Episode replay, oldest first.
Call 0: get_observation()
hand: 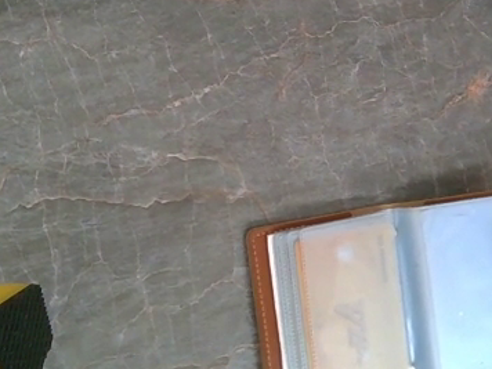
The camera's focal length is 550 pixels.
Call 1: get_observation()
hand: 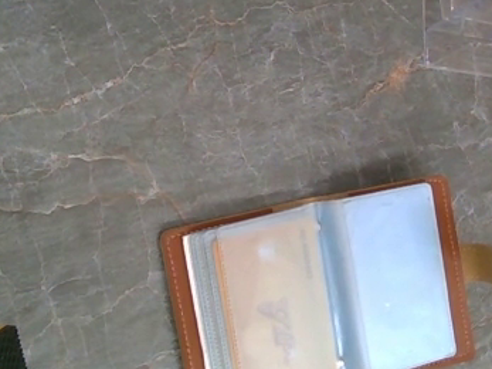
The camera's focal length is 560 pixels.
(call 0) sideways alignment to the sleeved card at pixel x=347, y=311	right 1.8 cm
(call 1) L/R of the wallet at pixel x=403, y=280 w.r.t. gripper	right
